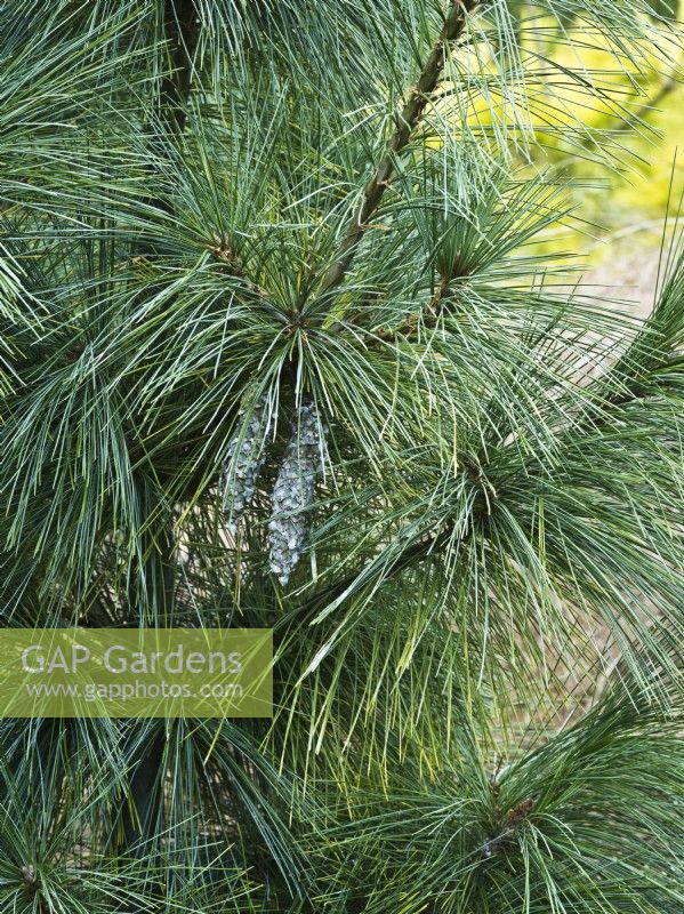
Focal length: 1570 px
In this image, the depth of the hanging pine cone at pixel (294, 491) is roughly five feet.
